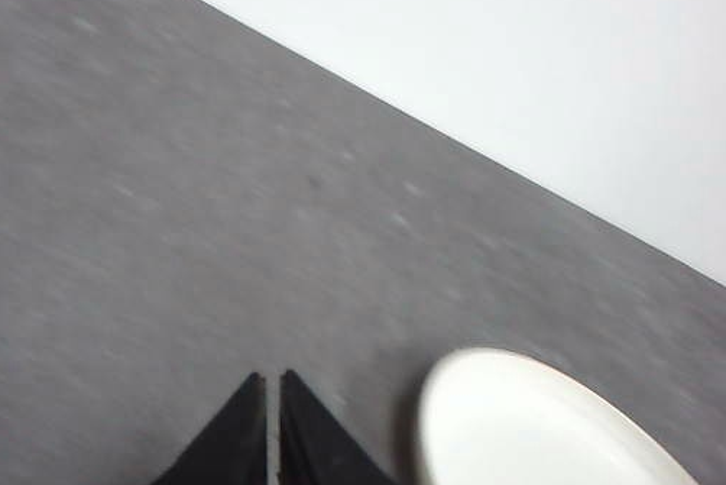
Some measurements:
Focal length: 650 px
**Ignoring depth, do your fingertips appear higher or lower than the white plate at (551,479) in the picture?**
higher

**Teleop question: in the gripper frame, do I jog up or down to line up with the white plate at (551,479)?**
down

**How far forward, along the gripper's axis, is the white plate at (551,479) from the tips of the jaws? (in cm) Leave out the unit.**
16.5

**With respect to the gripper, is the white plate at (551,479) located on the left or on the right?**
right

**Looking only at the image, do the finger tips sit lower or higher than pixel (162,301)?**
lower

